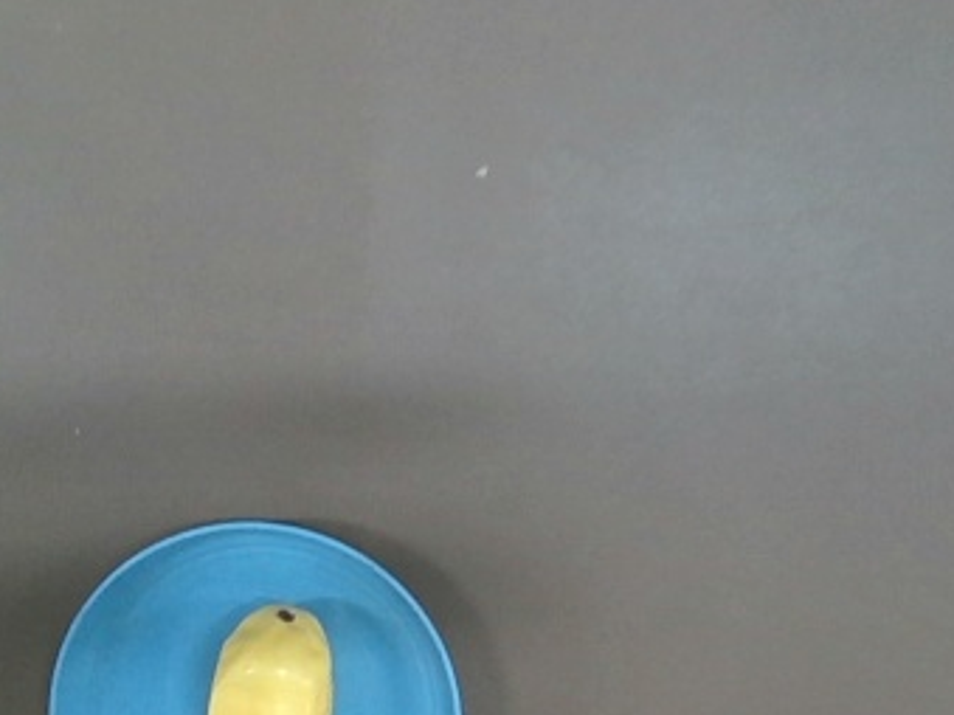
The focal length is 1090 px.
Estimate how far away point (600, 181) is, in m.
0.515
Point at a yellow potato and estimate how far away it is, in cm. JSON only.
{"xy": [274, 679], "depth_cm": 47.7}
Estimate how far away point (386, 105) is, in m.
0.512
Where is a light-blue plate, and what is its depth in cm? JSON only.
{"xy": [142, 648], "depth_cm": 53.3}
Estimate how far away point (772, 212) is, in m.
0.516
